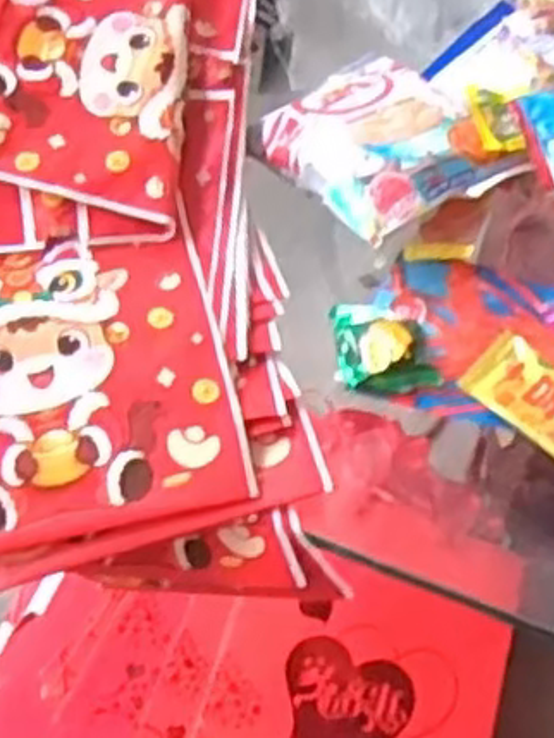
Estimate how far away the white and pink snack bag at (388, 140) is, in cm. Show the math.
Edges: (249, 140), (528, 168)
True size ≈ 13.4 cm
Size in the image = √((528 - 249)² + (168 - 140)²) = 280 px
Focal length ≈ 1110 px
Distance = focal length · true size / size in the image = 1110 · 13.4 / 280 = 53.1 cm
